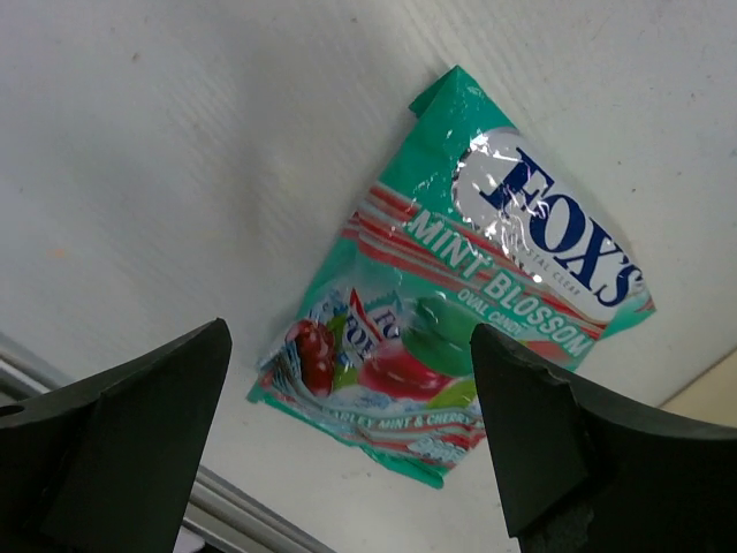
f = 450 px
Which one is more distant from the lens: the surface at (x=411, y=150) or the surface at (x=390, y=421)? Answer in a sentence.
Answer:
Of the surface at (x=411, y=150) and the surface at (x=390, y=421), the one with the larger depth is the surface at (x=390, y=421).
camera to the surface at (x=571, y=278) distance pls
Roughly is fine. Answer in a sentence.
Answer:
Relative to the camera, the surface at (x=571, y=278) sits at a depth of 0.17 metres.
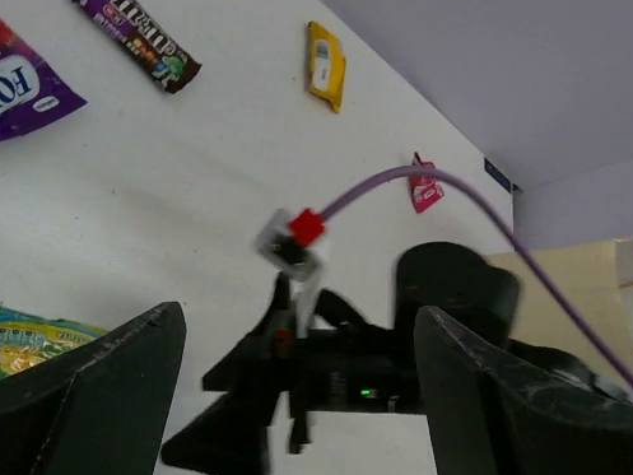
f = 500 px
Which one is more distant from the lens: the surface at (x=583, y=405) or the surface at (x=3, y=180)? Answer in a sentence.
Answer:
Of the surface at (x=583, y=405) and the surface at (x=3, y=180), the one with the larger depth is the surface at (x=3, y=180).
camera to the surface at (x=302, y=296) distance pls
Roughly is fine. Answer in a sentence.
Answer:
Relative to the camera, the surface at (x=302, y=296) sits at a depth of 0.34 metres.
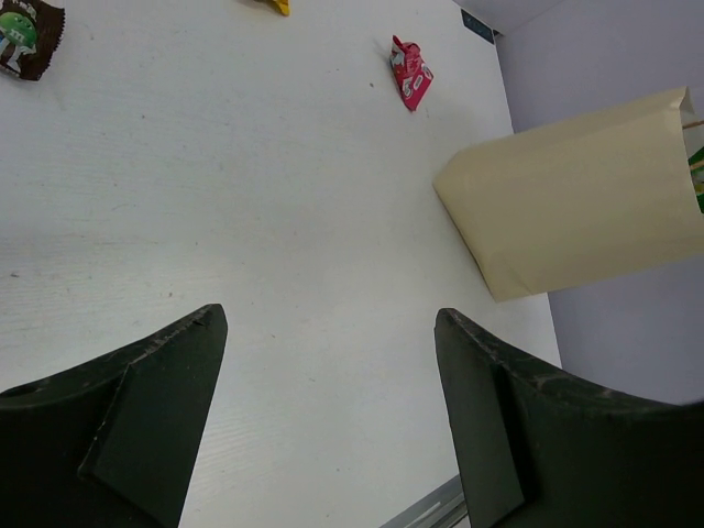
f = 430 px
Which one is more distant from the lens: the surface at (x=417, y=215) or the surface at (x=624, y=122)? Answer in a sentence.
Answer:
Of the surface at (x=417, y=215) and the surface at (x=624, y=122), the one with the larger depth is the surface at (x=417, y=215).
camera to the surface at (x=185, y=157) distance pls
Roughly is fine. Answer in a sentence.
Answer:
Relative to the camera, the surface at (x=185, y=157) sits at a depth of 0.35 metres.
